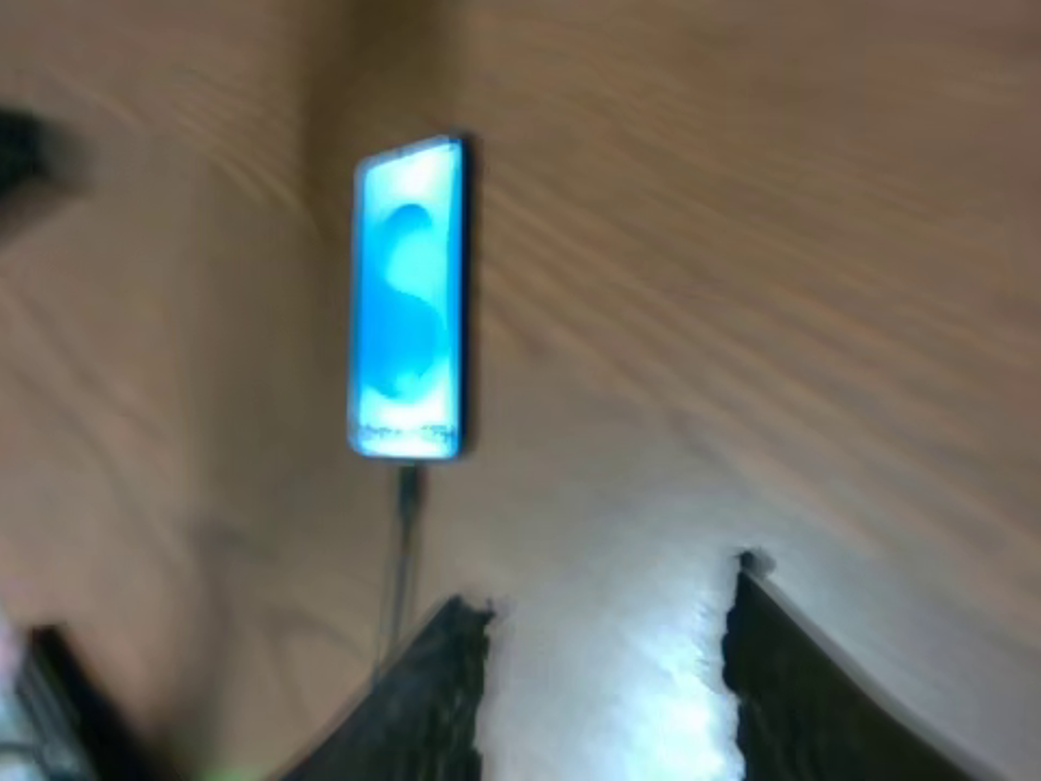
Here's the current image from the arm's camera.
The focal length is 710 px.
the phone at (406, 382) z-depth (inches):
14
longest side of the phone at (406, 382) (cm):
16
